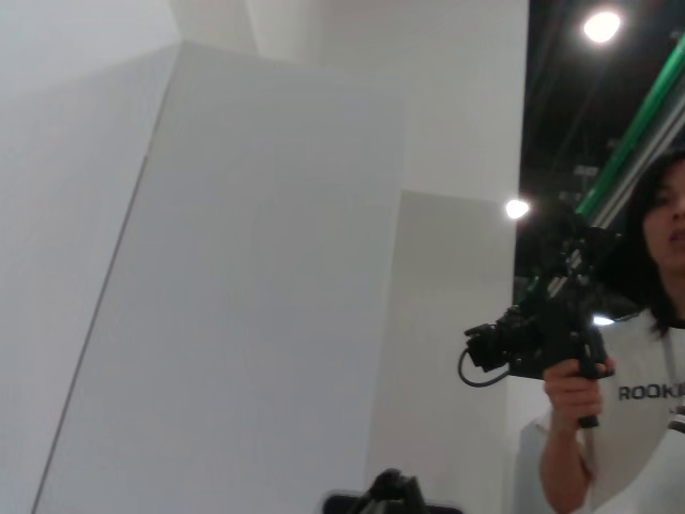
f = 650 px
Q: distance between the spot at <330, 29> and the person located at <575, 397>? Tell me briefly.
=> The spot at <330, 29> and the person located at <575, 397> sit about 6.1 ft from each other.
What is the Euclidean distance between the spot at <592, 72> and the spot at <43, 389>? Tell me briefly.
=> The spot at <43, 389> lies at a distance from the spot at <592, 72> of about 11.0 ft.
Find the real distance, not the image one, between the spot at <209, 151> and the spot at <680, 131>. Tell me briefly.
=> Going straight from the spot at <209, 151> to the spot at <680, 131> covers 8.0 ft.
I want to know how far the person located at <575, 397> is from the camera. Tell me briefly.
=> The camera sees the person located at <575, 397> at a depth of 2.6 ft.
